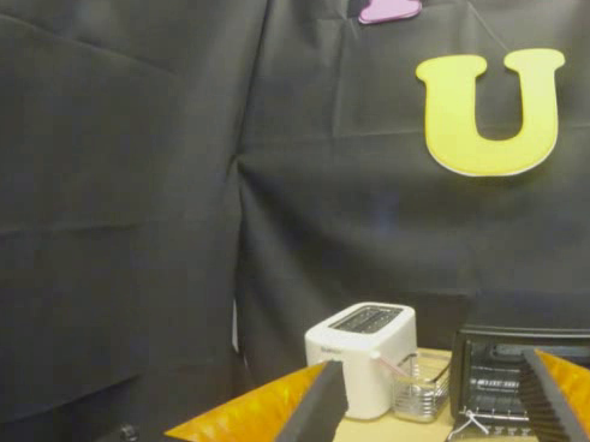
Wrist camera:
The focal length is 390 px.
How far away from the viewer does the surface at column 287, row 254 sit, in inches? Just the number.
41.0
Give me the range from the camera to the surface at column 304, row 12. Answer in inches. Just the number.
41.5
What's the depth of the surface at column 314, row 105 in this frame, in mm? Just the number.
998
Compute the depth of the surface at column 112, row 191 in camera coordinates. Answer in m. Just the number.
0.769
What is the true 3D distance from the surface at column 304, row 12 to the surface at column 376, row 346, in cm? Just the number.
108.4
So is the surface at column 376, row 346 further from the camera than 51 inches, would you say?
nope
